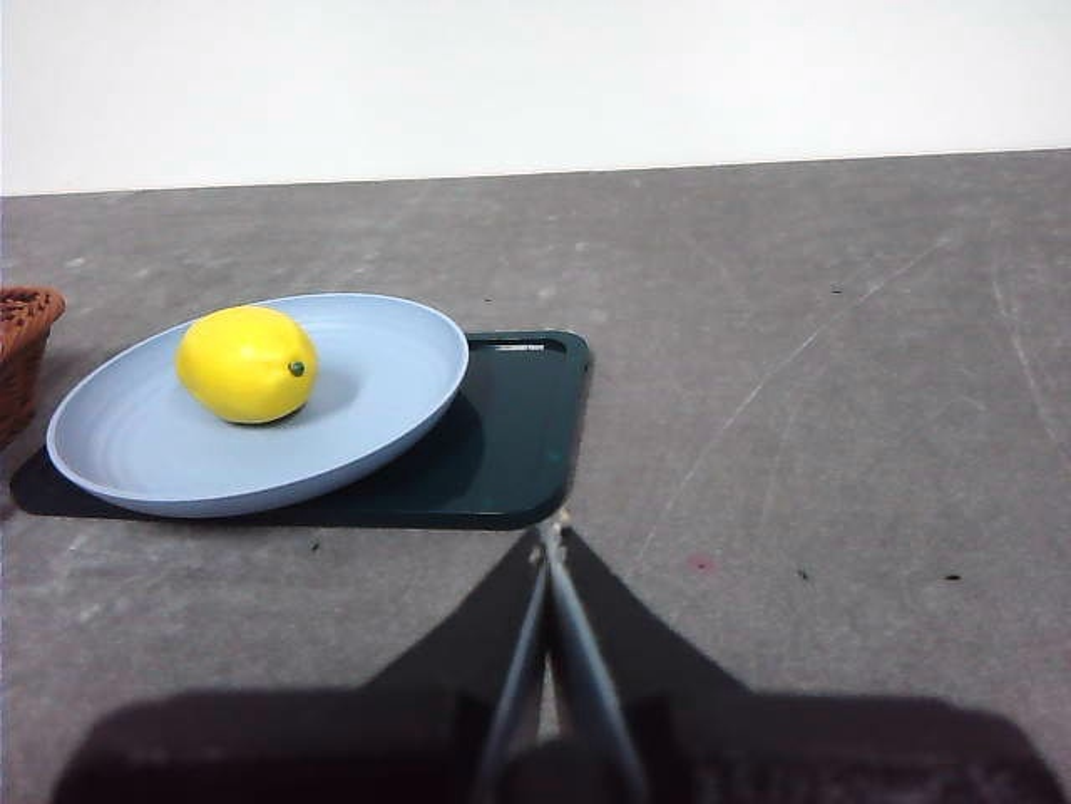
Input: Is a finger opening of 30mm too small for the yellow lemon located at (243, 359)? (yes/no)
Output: yes
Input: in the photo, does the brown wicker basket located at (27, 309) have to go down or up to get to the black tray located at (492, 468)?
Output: down
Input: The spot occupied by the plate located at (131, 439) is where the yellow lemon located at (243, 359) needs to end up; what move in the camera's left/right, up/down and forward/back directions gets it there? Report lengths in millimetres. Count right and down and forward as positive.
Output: [-62, +38, +20]
